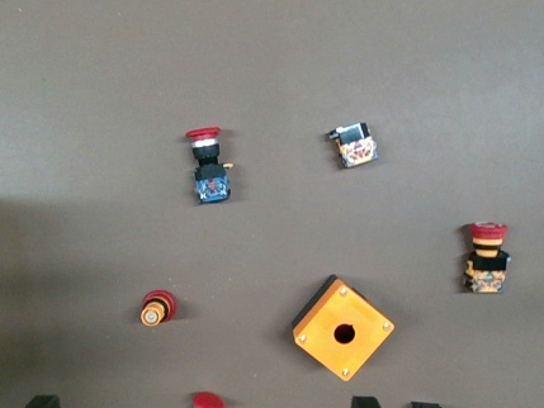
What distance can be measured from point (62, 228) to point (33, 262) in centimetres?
5.4

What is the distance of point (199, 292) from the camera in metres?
0.55

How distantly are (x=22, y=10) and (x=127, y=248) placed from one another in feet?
0.92

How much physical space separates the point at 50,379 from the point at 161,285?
0.585 feet

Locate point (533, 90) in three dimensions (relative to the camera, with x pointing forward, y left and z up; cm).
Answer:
(55.1, -28.0, 12.1)

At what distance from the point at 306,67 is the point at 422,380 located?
0.38 meters

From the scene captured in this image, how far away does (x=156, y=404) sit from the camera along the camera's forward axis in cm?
55.8

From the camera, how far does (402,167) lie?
1.808 feet

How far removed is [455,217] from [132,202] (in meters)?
0.36

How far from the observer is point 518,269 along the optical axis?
0.56 metres

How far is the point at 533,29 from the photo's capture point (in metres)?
0.55

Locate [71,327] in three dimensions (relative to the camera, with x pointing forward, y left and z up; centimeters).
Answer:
(55.1, 23.4, -14.4)

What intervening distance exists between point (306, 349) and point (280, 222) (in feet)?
0.46

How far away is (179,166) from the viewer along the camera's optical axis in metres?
0.54

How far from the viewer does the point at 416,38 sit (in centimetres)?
54.5

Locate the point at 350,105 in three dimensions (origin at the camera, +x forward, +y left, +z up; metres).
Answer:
(0.546, -0.084, 0.105)

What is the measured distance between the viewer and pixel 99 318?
551mm

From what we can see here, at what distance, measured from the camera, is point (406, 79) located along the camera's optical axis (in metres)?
0.55
